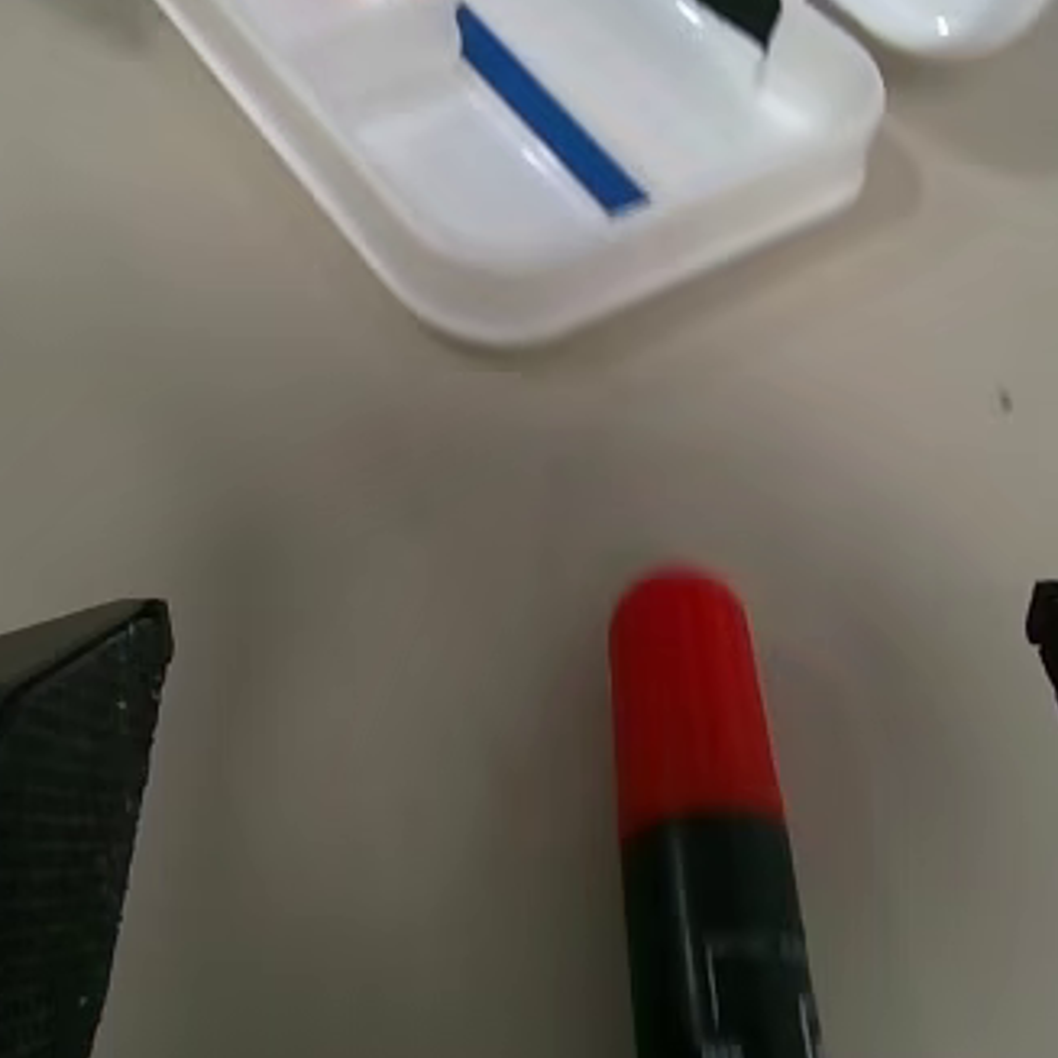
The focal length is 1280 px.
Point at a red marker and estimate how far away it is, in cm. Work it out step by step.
Location: (713, 914)
Edge pixels: (627, 949), (804, 932)
Size in the image = √((804 - 627)² + (949 - 932)²) = 178 px
Real size ≈ 1.8 cm
Depth = focal length × real size / size in the image = 1280 × 1.8 / 178 = 12.9 cm
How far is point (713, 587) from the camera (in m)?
0.17
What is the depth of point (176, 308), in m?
0.20
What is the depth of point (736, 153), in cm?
21.9
